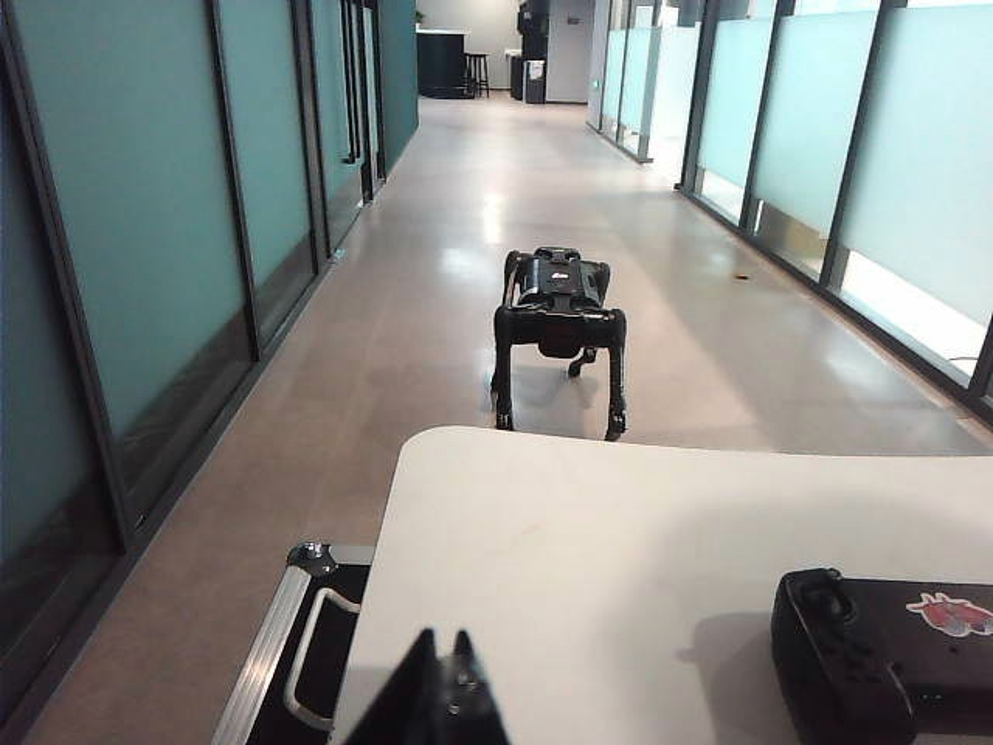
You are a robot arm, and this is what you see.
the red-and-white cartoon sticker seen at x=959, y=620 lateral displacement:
Right: 25.8 cm
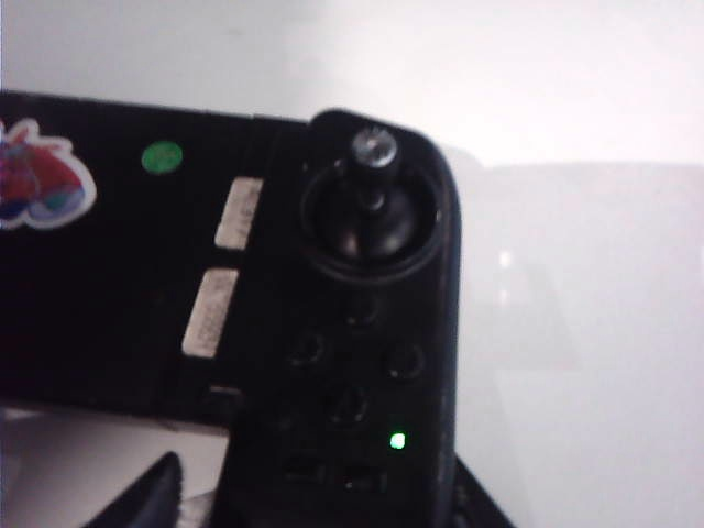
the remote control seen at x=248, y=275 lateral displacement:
Left: 1.4 cm
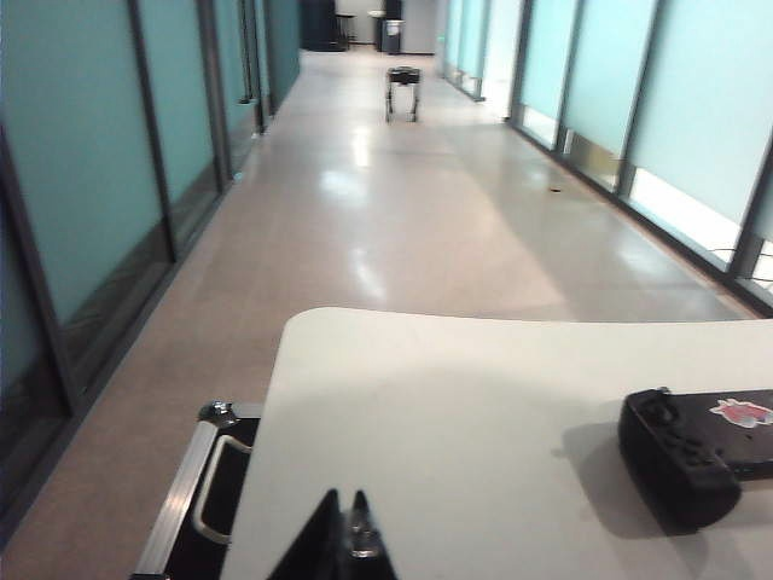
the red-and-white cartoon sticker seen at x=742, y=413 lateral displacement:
Right: 28.1 cm
